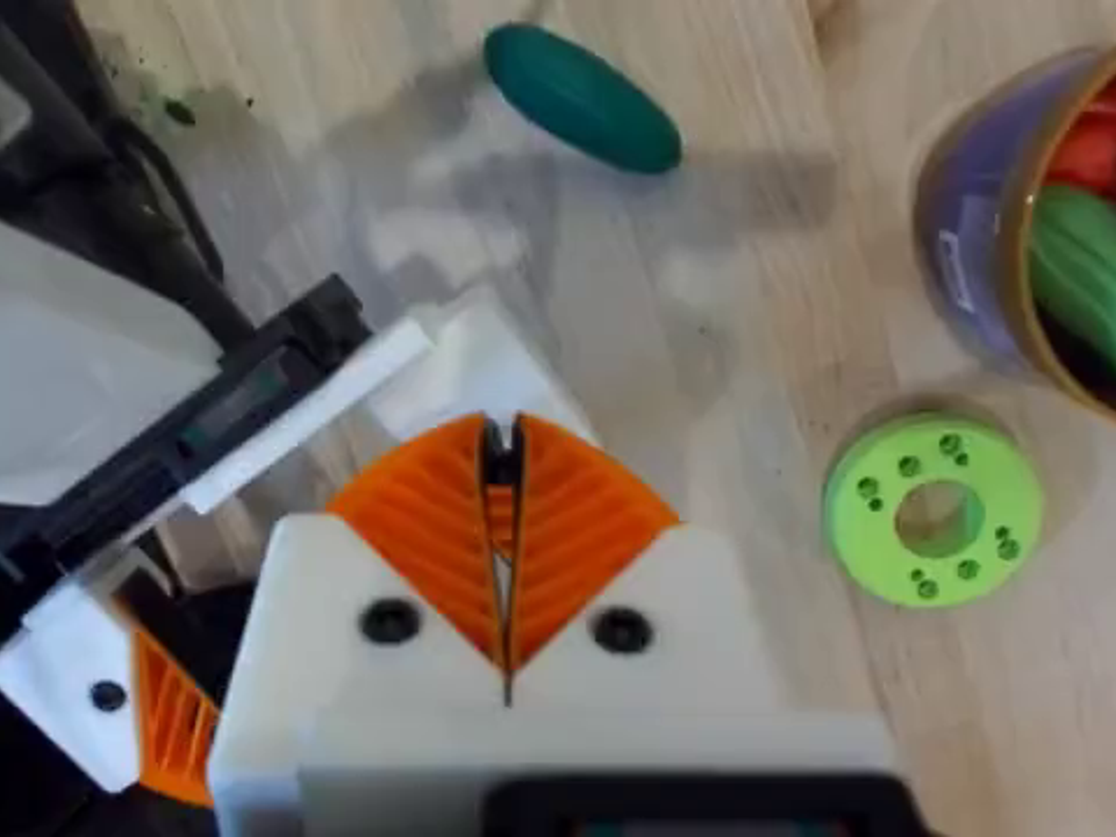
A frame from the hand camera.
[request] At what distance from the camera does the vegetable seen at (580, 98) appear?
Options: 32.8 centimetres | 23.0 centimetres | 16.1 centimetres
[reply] 32.8 centimetres
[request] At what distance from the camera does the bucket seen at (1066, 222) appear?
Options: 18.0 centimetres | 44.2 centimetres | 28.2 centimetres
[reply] 28.2 centimetres
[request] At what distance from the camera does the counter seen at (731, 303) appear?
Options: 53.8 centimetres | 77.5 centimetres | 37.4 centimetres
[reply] 37.4 centimetres
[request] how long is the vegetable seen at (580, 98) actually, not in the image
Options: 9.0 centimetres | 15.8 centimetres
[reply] 9.0 centimetres
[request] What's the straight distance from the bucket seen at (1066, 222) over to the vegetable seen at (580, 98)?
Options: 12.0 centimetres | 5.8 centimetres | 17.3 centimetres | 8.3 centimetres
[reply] 17.3 centimetres
